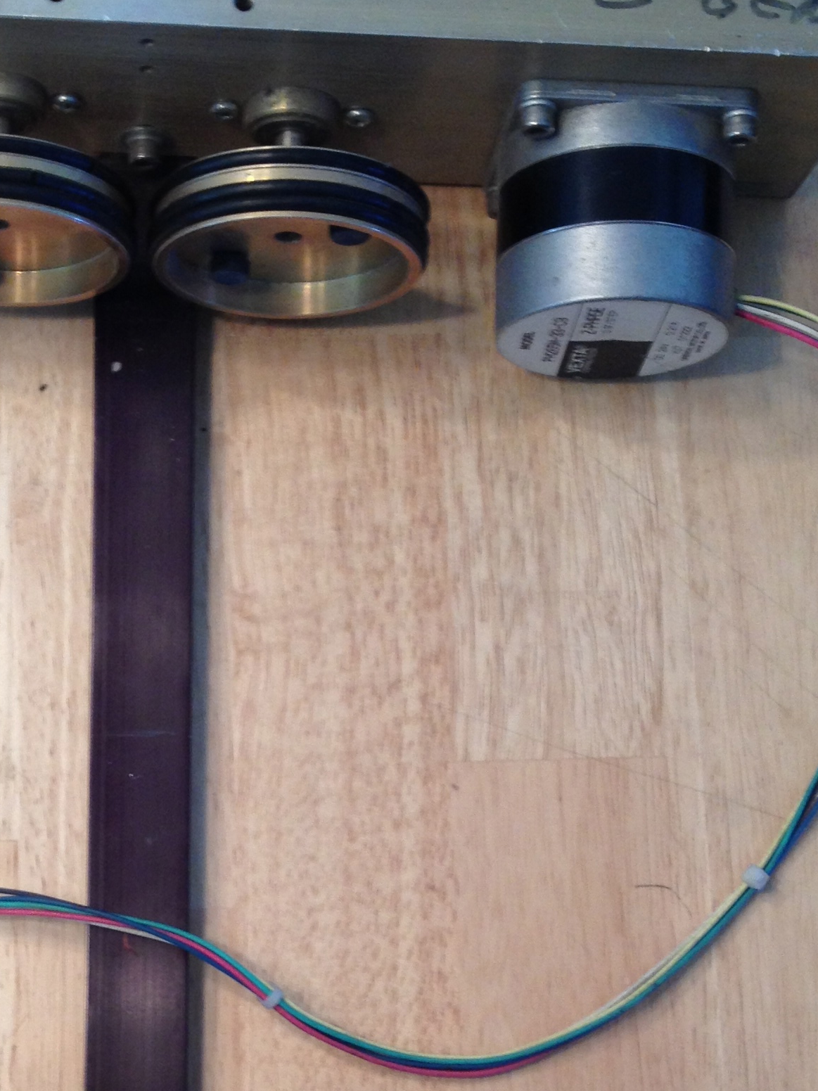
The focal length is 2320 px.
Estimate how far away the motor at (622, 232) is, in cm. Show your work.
Opposite edges: (622, 85), (622, 381)
Physical size ≈ 7.2 cm
Size in pixels = 381 − 85 = 296 px
Depth = focal length × physical size / size in pixels = 2320 × 7.2 / 296 = 56.4 cm
